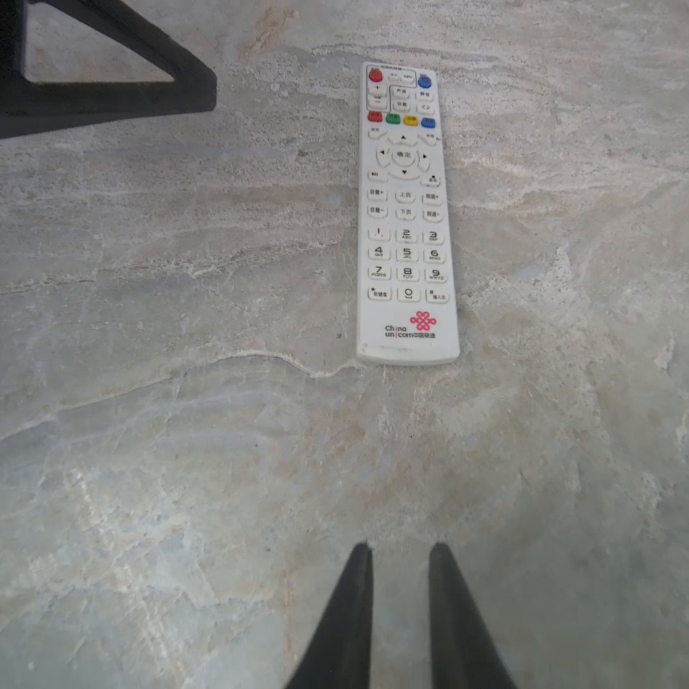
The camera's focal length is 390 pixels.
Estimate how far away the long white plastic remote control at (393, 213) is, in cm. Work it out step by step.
True size: about 4.7 cm
Opposite edges: (359, 213), (448, 214)
Size in pixels = sqrt((448 - 359)^2 + (214 - 213)^2) = 89 px
Depth = focal length * true size / size in pixels = 390 * 4.7 / 89 = 20.6 cm
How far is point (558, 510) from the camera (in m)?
0.187
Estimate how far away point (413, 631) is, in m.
0.163
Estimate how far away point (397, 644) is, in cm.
16.1
